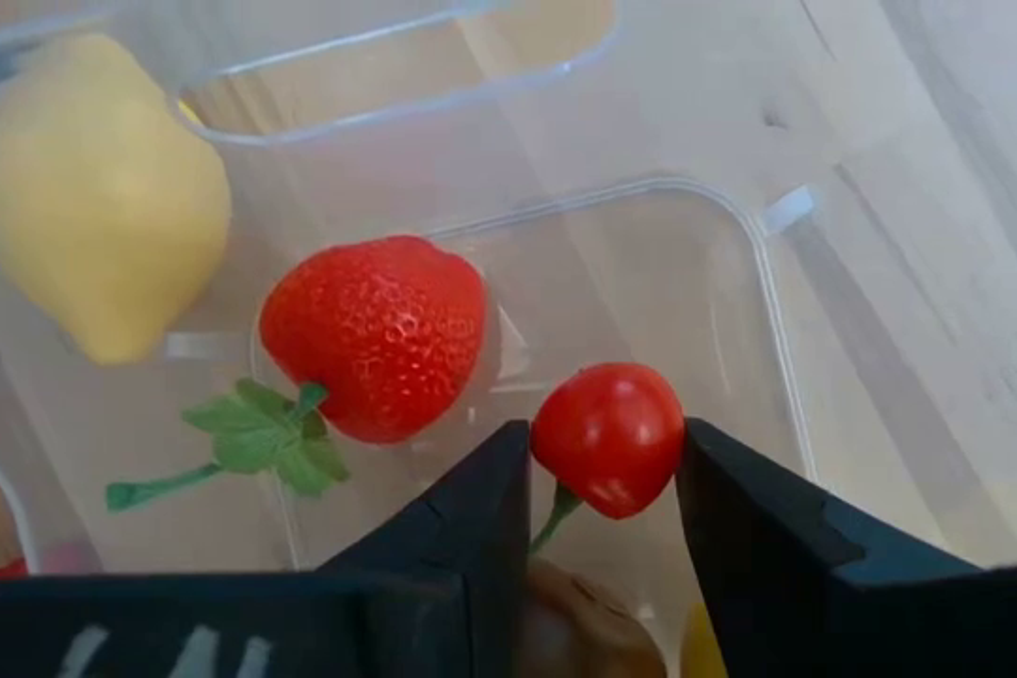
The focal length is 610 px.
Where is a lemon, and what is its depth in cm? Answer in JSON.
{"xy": [95, 196], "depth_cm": 10.7}
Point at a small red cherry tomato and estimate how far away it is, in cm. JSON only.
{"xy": [607, 437], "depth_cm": 9.6}
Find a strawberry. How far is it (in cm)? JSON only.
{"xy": [373, 336], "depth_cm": 11.2}
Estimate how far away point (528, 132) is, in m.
0.141
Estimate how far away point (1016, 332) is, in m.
0.140
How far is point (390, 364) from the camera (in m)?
0.113
